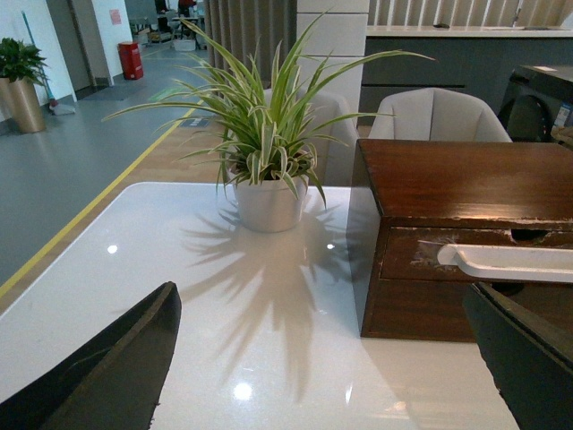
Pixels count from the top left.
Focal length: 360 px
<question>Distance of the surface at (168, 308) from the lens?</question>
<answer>Maybe 9.2 centimeters.</answer>
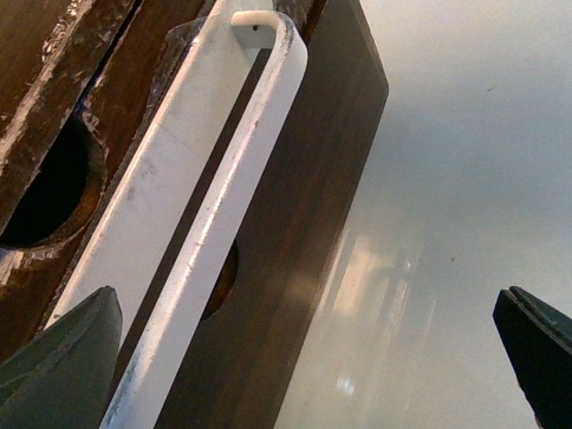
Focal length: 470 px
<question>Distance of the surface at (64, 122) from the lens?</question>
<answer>Maybe 12.3 centimeters.</answer>
